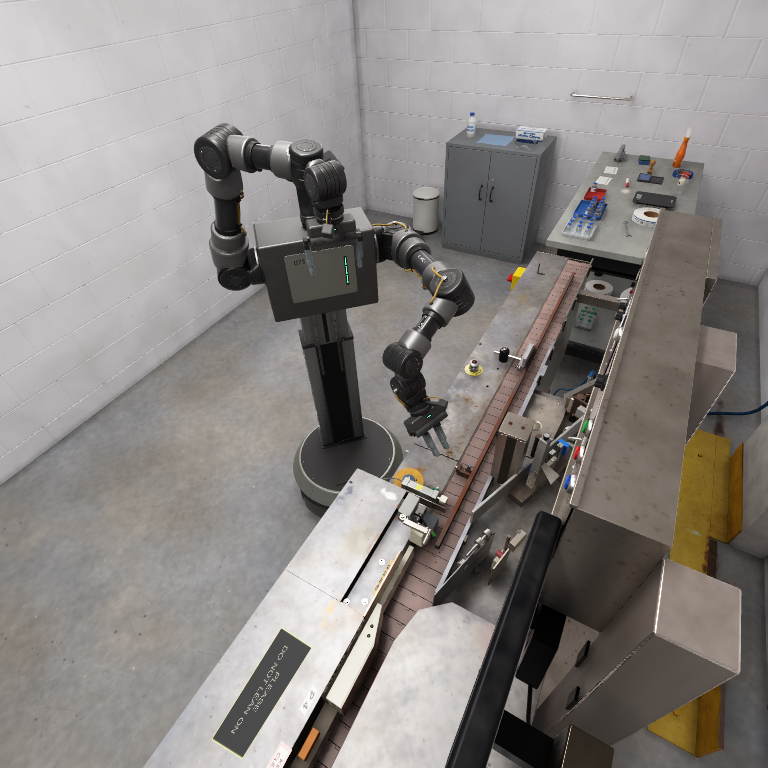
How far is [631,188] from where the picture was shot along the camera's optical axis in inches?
111.53

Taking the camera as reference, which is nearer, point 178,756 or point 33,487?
point 178,756

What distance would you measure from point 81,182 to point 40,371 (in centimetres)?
103.7

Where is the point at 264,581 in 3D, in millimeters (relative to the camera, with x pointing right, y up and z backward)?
(-542, -895, -2079)

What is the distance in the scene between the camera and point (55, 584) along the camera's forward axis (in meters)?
2.11

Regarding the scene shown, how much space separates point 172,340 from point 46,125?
1400 millimetres

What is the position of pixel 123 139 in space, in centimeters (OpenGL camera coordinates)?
(-142.8, 134.1, -251.5)

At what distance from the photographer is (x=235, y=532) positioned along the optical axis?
88.97 inches

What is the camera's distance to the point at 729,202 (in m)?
3.34

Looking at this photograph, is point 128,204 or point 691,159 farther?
point 691,159

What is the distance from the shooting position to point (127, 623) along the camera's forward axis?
6.474ft

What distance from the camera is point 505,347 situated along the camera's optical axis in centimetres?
171.9

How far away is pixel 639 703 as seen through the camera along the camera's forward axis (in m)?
0.60

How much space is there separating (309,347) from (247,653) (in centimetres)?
113.8

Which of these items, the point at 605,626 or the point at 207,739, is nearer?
the point at 605,626

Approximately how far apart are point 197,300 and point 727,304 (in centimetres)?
391.8

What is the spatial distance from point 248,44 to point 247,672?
3.55 meters

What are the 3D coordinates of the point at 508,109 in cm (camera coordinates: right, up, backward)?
(99.5, 219.4, -366.7)

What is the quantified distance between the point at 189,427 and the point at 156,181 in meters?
1.49

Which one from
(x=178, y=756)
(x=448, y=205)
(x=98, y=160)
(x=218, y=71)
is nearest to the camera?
(x=178, y=756)

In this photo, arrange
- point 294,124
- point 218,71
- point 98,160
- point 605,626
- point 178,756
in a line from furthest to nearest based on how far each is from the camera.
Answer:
1. point 294,124
2. point 218,71
3. point 98,160
4. point 178,756
5. point 605,626

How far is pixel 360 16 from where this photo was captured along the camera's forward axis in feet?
12.39

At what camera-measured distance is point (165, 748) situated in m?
0.87
